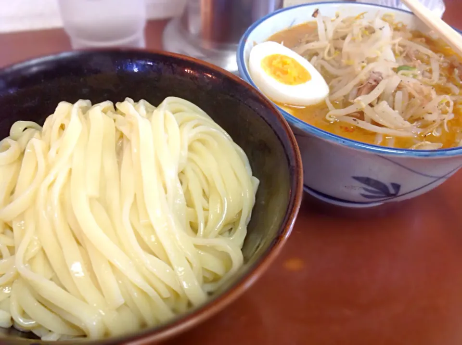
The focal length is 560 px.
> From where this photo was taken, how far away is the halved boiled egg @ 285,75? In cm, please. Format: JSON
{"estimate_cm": 34.7}
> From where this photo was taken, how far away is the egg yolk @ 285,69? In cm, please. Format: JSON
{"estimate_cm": 34.8}
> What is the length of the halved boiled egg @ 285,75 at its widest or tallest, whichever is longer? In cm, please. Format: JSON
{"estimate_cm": 5.3}
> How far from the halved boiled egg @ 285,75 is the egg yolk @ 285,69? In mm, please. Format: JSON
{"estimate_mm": 4}
